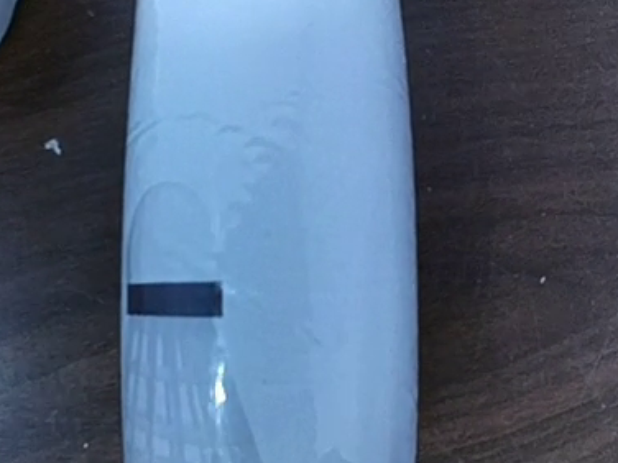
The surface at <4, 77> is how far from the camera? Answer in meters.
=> 0.161 m
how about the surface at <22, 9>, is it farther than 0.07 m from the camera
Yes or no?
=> yes
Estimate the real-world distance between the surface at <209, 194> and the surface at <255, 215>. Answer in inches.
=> 0.3 in
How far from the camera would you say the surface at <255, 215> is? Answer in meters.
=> 0.094 m
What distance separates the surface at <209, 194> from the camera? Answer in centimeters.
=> 9.5 cm
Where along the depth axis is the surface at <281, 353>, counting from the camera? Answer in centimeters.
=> 9.2 cm
